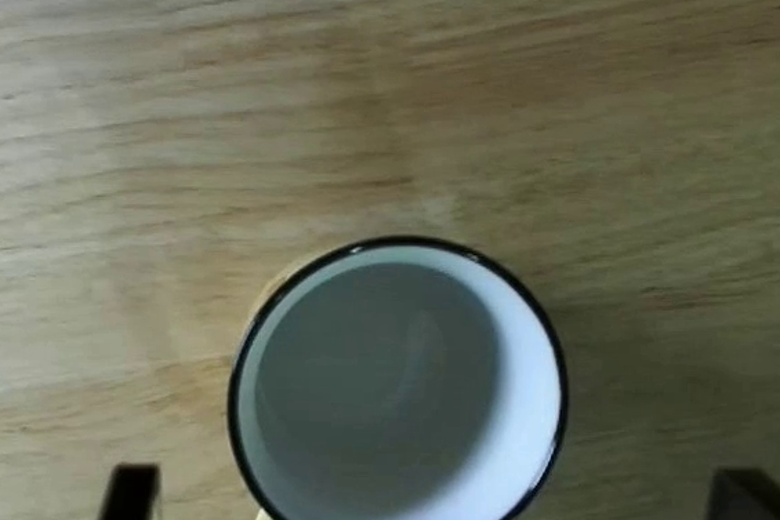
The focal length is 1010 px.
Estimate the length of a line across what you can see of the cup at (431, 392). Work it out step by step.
Actual size ≈ 9.6 cm
Edge pixels: (231, 445), (563, 359)
Apparent size = sqrt((563 - 231)^2 + (445 - 359)^2) = 343 px
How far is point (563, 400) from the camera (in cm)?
28.6
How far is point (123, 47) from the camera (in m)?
0.346
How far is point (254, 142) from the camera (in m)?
0.354
